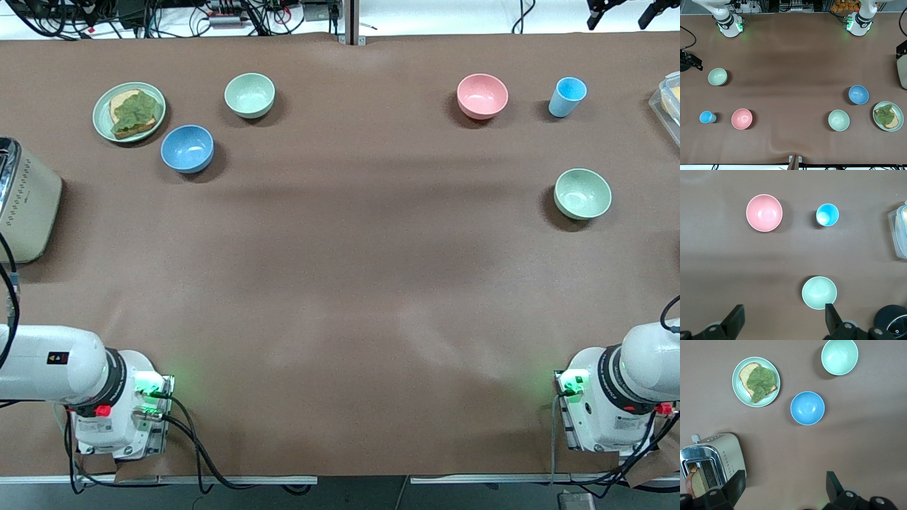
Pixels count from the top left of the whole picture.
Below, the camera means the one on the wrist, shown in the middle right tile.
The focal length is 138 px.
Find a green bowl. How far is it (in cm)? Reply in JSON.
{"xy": [819, 292], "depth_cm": 57.5}
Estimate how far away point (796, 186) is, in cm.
53.1
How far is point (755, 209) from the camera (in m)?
0.52
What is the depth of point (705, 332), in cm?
9.8
